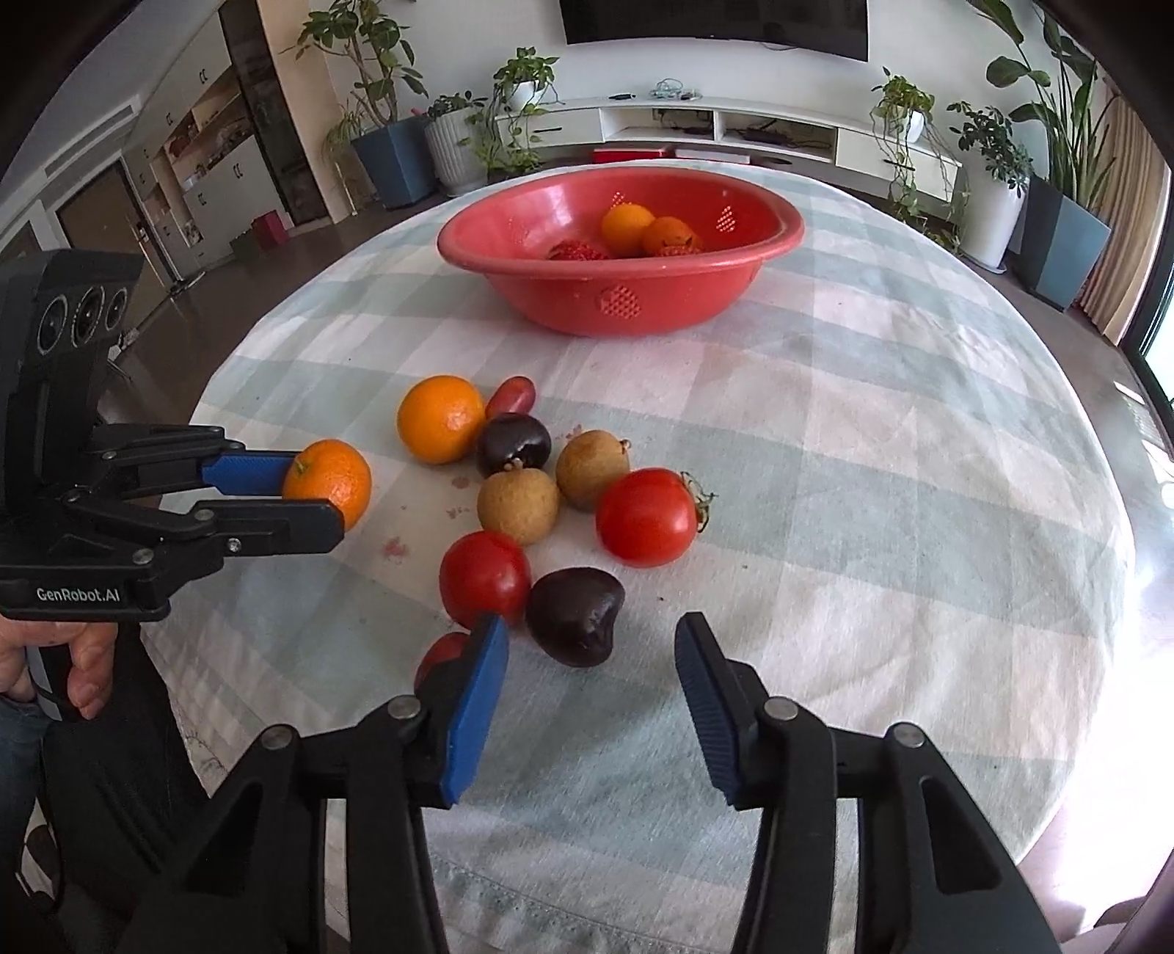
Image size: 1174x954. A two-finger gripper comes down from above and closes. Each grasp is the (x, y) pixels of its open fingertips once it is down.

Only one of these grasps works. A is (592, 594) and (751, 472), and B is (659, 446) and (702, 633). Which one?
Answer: B

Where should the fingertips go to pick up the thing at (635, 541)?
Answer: [[655, 451], [682, 633]]

